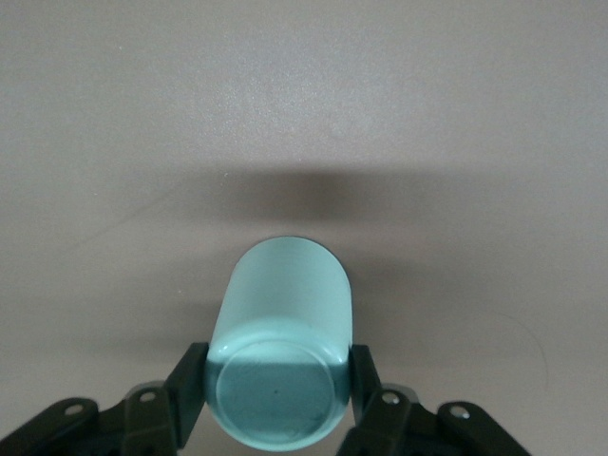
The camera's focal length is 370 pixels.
Find the distance between the point at column 465, row 148 and the camera. Reply in plain English.
Answer:
The camera sees the point at column 465, row 148 at a depth of 7.5 in.
Depth comparison between the point at column 456, row 150 and the point at column 553, row 411: which is farther? Reply in plain English.
Answer:
When the point at column 456, row 150 and the point at column 553, row 411 are compared by camera distance, the farther is the point at column 553, row 411.
How far does the point at column 189, row 312 lie from the point of view of this shot? Reply in plain English.
Answer:
The point at column 189, row 312 lies at roughly 8.4 in from the camera.
Please determine how far apart the point at column 189, row 312 and the point at column 553, row 411 are. Reply in plain English.
Answer:
The point at column 553, row 411 lies at a distance from the point at column 189, row 312 of about 9.1 in.
Give me the range from the camera to the point at column 309, row 65. Reply in plain English.
Answer:
Relative to the camera, the point at column 309, row 65 sits at a depth of 7.2 in.
How long would a straight line from the point at column 456, row 150 to the point at column 105, row 97 be? Reply in plain English.
Answer:
Measured in 3D, the distance from the point at column 456, row 150 to the point at column 105, row 97 is 7.3 in.
